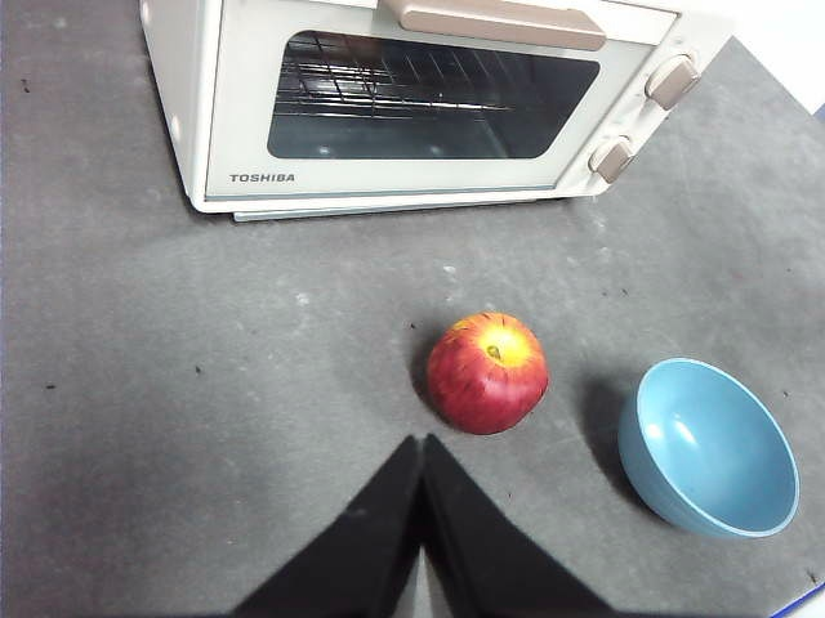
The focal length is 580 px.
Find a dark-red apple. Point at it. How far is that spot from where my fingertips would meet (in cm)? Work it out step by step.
Where the fingertips would meet: at (426, 450), depth ≈ 12.3 cm
Dark-red apple: at (489, 371), depth ≈ 33.9 cm
Forward = object depth - fingertip depth = 33.9 - 12.3 = 21.6 cm
Right of the fingertips ≈ 3.8 cm
Down from the fingertips ≈ 0.6 cm
Total distance = √(forward² + right² + down²) = √(21.6² + 3.8² + 0.6²) = 21.9 cm
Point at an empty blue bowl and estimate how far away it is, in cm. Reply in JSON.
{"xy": [708, 446], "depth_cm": 42.6}
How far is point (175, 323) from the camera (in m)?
0.356
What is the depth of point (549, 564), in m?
0.073
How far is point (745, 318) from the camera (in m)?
0.566
